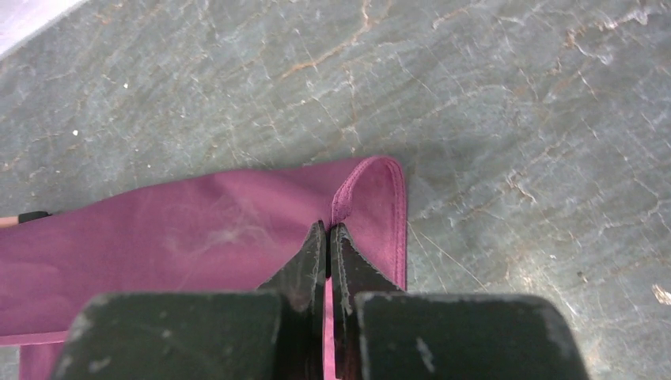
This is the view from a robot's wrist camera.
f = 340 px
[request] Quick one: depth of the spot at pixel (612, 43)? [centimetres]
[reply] I'd say 19.1cm.
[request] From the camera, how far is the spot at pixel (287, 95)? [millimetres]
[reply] It's roughly 279mm from the lens.
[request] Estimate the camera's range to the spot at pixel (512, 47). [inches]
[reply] Looks like 8.3in.
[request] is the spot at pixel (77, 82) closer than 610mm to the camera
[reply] Yes
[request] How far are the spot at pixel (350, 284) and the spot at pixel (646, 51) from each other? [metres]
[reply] ~0.218m
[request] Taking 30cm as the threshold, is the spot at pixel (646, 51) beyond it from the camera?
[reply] No
